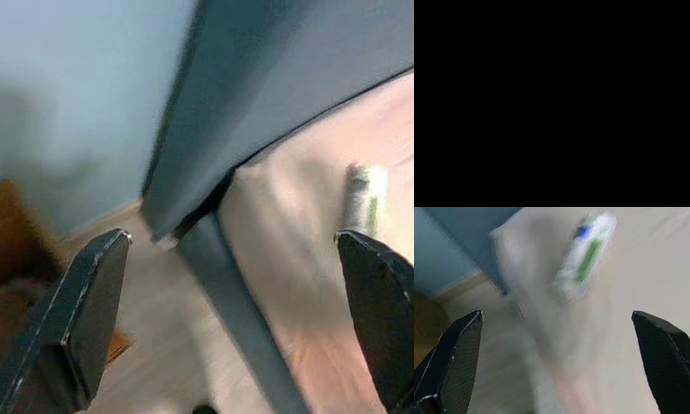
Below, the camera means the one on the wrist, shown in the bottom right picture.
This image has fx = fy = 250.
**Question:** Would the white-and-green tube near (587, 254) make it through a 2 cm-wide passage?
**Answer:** No.

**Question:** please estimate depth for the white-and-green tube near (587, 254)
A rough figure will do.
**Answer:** 36 cm.

